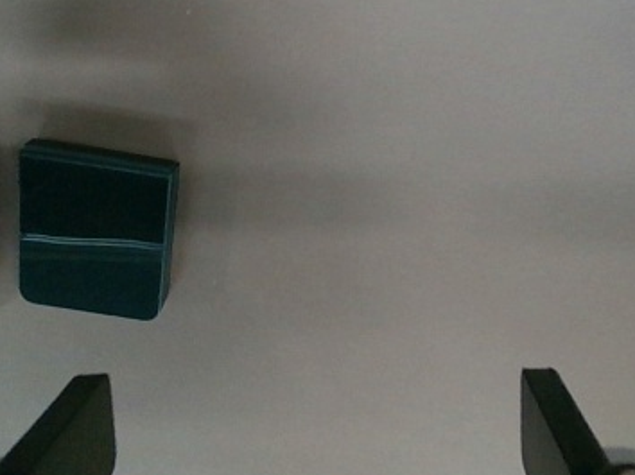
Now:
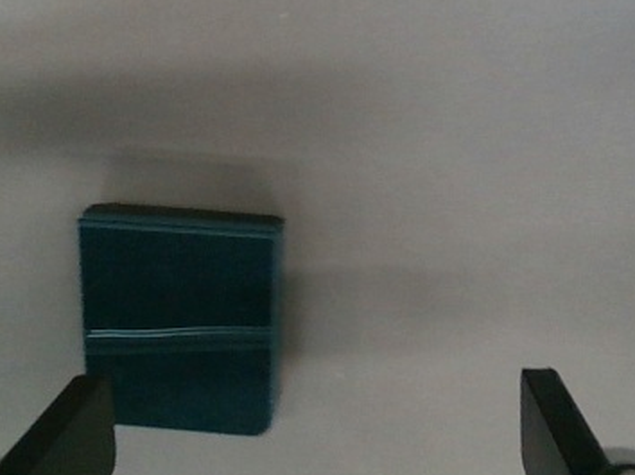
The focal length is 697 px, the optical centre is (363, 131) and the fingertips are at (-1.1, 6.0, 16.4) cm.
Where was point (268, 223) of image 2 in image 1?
[166, 165]
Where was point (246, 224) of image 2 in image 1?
[150, 165]
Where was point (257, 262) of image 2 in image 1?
[156, 195]
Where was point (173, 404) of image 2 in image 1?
[83, 292]
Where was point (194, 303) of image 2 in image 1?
[106, 221]
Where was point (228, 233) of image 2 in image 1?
[136, 171]
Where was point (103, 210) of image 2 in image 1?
[39, 144]
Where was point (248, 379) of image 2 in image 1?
[143, 280]
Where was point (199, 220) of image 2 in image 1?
[115, 159]
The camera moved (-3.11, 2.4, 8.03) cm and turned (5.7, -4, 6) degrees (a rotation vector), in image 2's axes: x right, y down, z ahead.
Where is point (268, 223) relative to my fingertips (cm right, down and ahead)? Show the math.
Same point in image 1: (166, 165)
Lens distortion: small
With the camera's turn undone = (166, 165) rotated by (-5.7, 4, -6) degrees = (224, 252)
Disparity in x = 224 − 268 = -44 px
Pixels from centre = 224 − 363 = -139 px
Depth = (focal length × move right − pixels from centre × move ahead) ÷ disparity = (697 × (-3.11) − (-139) × 8.03) ÷ (-44) = (-2167.67 − (-1116.17)) ÷ (-44) = -1051.5 ÷ (-44) = 23.9 cm
Right of the camera = (x − centre x) × depth ÷ focal length = (268 − 363) × 23.9 ÷ 697 = -3.3 cm
Down from the camera = (y − centre y) × depth ÷ focal length = (223 − 131) × 23.9 ÷ 697 = 3.2 cm
Offset = (right, down, depth) − fingertips = (-3.3, 3.2, 23.9) − (-1.1, 6.0, 16.4) = (-2.2, -2.8, 7.5) cm
Would closing now pinch that exact spot? no
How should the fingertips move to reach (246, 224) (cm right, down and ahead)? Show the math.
Same point in image 1: (150, 165)
Lens distortion: small
With the camera's turn undone = (150, 165) rotated by (-5.7, 4, -6) degrees = (208, 253)
Disparity in x = 208 − 246 = -38 px
Pixels from centre = 208 − 363 = -155 px
Depth = (focal length × move right − pixels from centre × move ahead) ÷ disparity = (697 × (-3.11) − (-155) × 8.03) ÷ (-38) = (-2167.67 − (-1244.65)) ÷ (-38) = -923.02 ÷ (-38) = 24.3 cm
Right of the camera = (x − centre x) × depth ÷ focal length = (246 − 363) × 24.3 ÷ 697 = -4.1 cm
Down from the camera = (y − centre y) × depth ÷ focal length = (224 − 131) × 24.3 ÷ 697 = 3.2 cm
Offset = (right, down, depth) − fingertips = (-4.1, 3.2, 24.3) − (-1.1, 6.0, 16.4) = (-3.0, -2.8, 7.9) cm
Would closing now pinch that exact spot? no
